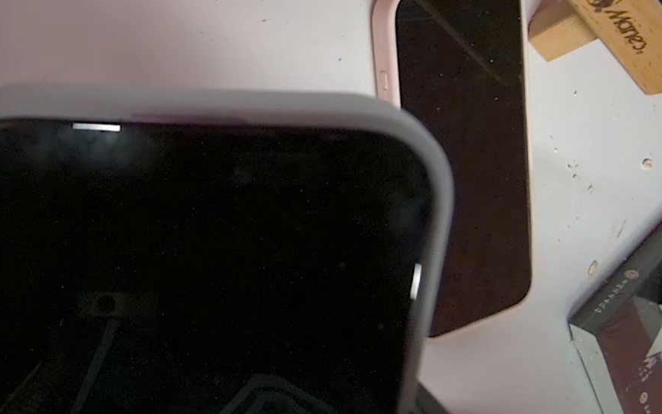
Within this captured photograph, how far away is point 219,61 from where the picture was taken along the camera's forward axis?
18.9cm

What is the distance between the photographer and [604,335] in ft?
1.101

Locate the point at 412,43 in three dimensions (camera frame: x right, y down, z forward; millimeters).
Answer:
(33, -65, 225)

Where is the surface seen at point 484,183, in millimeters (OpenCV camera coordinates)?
(67, -13, 268)

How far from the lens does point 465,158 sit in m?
0.258

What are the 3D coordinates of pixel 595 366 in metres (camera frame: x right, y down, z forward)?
(0.134, 0.075, 0.348)

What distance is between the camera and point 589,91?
31.2 cm

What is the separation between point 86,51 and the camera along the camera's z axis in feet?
0.524

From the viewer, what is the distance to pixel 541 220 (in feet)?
1.028

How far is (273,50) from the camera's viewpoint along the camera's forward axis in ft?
0.660

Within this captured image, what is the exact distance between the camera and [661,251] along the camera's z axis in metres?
0.355

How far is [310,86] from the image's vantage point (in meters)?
0.216
